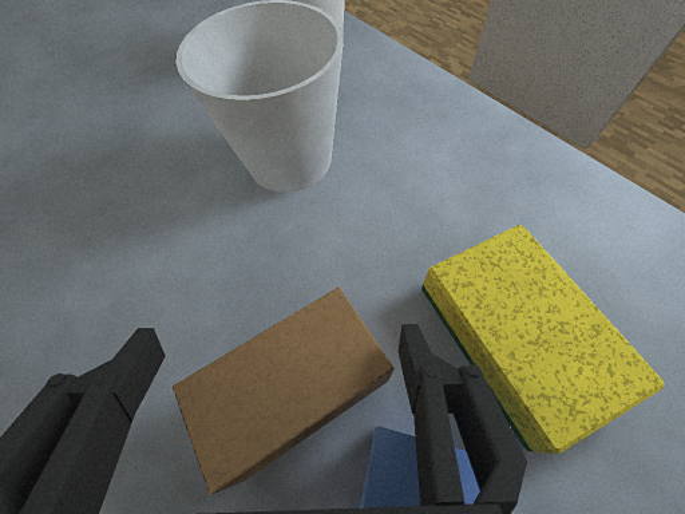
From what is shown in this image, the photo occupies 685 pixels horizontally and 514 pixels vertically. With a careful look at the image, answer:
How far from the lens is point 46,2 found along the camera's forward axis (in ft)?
1.316

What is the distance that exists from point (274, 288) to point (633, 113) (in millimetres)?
1653

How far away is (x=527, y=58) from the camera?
3.797 feet

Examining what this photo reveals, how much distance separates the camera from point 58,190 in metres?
0.258

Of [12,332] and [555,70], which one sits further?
[555,70]

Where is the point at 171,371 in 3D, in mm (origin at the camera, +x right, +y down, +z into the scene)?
(-97, 65, 189)

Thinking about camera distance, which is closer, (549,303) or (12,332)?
(549,303)

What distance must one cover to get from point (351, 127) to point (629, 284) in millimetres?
217

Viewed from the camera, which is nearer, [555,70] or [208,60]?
[208,60]

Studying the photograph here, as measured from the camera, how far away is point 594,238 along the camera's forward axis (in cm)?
21.4

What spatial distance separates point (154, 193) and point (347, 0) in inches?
78.34

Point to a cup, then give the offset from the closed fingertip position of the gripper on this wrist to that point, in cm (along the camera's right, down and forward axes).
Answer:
(266, 63), offset (-2.6, -16.9, 8.6)

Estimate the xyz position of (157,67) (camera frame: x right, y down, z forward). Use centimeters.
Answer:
(-18.1, -18.5, 32.6)

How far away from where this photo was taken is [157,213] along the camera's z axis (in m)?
0.242

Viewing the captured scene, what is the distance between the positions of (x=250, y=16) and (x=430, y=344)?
0.226 meters

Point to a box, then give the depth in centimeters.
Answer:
(278, 388), 14.2 centimeters

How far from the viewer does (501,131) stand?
262 mm

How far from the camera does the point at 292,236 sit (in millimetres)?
227

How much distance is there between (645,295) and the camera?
7.67 inches

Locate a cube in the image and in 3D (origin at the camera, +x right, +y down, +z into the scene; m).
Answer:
(402, 471), at (0.022, 0.080, 0.124)

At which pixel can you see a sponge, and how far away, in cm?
(537,341), 15.9 cm
